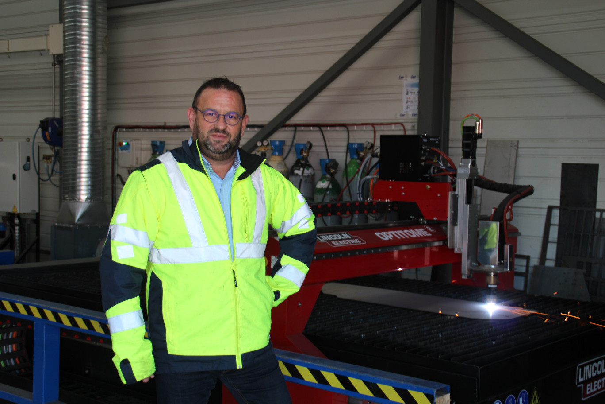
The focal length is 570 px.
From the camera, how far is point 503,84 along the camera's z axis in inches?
231

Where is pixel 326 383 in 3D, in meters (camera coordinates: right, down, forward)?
(0.10, 0.74, 2.35)

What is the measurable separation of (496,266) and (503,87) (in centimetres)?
293

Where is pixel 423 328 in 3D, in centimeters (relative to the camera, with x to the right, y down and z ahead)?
(65, 68, 310)

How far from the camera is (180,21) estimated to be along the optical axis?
26.8ft

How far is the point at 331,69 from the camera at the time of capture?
20.9 ft

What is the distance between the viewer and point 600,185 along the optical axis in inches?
213

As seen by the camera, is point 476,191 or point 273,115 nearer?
point 476,191

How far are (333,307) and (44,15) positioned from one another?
25.8ft

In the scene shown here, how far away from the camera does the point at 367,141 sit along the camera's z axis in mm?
6633

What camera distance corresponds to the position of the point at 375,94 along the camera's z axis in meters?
6.62

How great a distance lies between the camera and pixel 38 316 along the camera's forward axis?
324cm

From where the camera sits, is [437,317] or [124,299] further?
[437,317]

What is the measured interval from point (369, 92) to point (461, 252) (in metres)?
3.39

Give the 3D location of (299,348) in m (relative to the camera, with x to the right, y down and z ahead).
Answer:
(-0.02, 0.70, 2.75)

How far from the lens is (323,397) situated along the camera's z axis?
104 inches

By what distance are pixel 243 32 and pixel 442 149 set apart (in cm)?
321

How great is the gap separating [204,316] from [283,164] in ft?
16.9

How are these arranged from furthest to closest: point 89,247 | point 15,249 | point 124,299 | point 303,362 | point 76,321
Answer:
point 15,249 → point 89,247 → point 76,321 → point 303,362 → point 124,299

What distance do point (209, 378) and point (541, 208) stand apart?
4.66 m

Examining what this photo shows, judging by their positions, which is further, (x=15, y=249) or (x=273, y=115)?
(x=15, y=249)

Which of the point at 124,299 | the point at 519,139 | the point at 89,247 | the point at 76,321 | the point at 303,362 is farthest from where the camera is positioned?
the point at 89,247

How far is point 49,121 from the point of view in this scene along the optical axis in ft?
27.2
